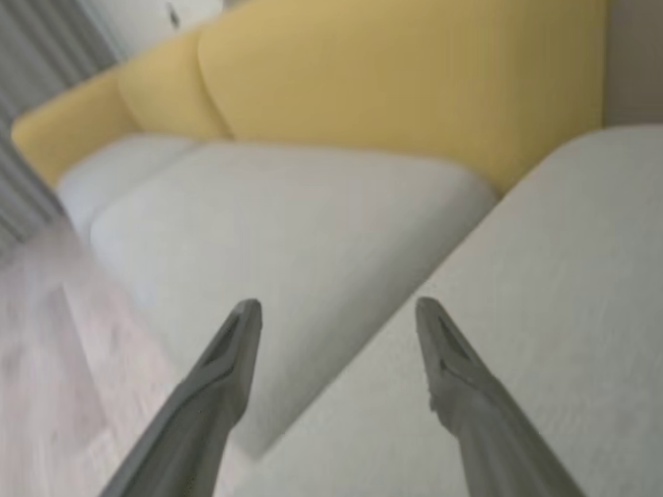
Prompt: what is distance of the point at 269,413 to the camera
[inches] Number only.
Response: 18.2

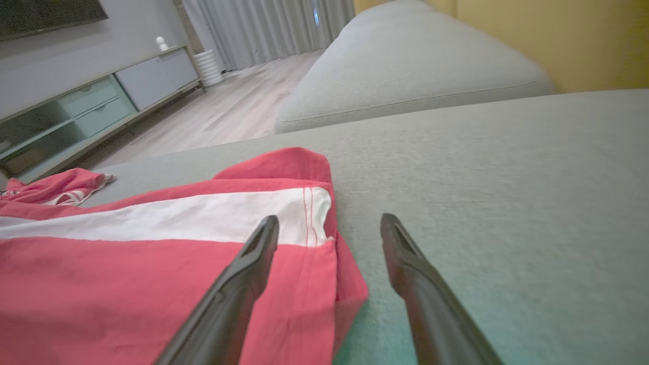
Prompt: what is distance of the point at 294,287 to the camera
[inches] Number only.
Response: 5.0

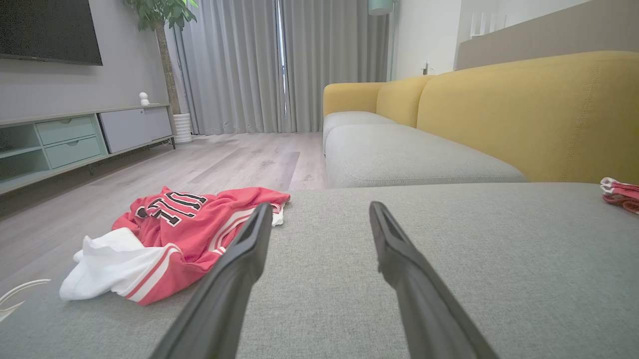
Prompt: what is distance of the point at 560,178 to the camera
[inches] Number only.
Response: 26.2

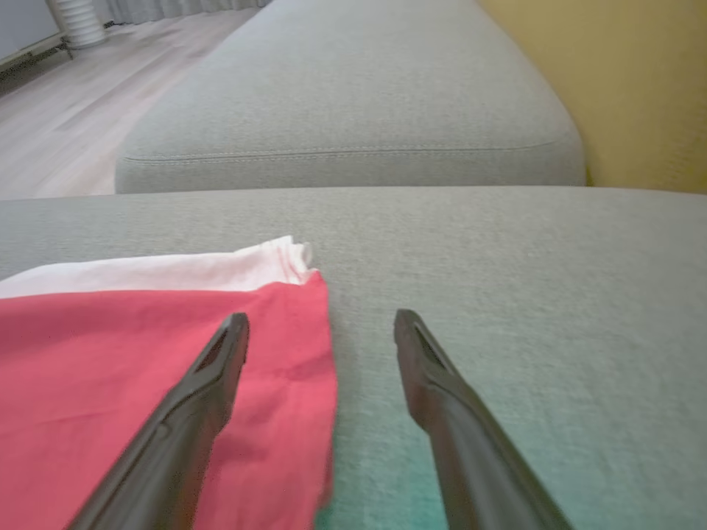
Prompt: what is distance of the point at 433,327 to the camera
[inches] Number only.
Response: 6.3

